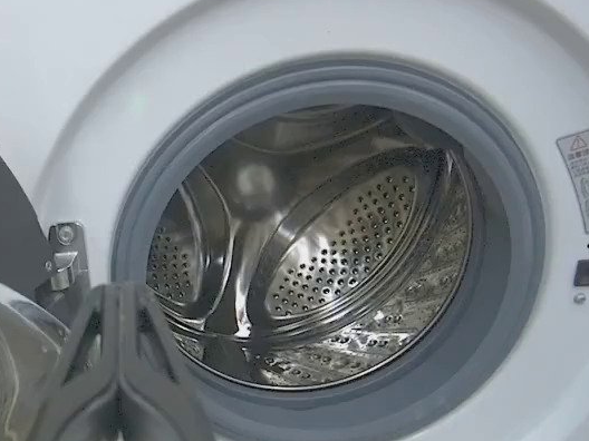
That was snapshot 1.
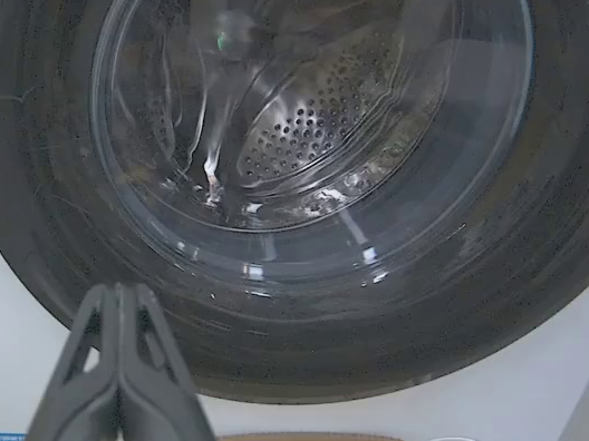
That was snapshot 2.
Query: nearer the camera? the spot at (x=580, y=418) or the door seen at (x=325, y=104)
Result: door seen at (x=325, y=104)
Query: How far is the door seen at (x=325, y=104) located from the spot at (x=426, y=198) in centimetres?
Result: 11.5
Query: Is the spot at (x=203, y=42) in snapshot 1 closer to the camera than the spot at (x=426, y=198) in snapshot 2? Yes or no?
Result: Yes.
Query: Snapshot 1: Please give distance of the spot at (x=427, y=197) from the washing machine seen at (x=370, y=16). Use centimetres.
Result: 42.8
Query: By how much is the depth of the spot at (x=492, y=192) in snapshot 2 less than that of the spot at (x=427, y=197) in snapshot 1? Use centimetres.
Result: 33.4
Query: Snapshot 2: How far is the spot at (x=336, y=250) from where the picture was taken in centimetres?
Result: 51.2
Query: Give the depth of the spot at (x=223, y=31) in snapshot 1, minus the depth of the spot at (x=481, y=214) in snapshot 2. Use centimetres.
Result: -7.9
